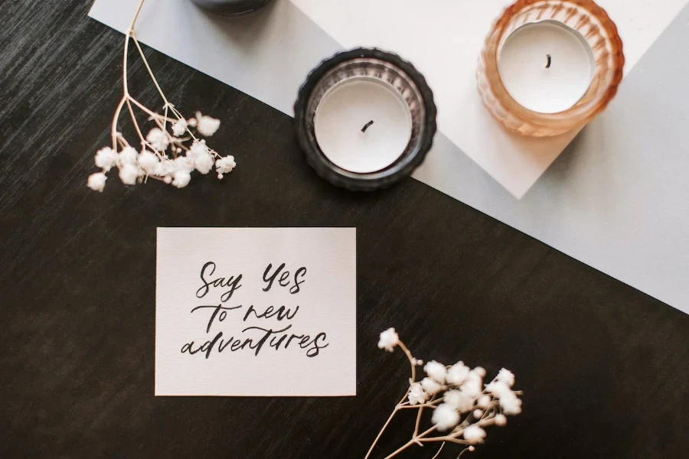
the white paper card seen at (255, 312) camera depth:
321 millimetres.
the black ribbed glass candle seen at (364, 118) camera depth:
305 millimetres.
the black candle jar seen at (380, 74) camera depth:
302 millimetres.
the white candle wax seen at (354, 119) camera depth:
305 millimetres.
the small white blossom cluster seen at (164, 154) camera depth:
298 millimetres.
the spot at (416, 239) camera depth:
318 millimetres.
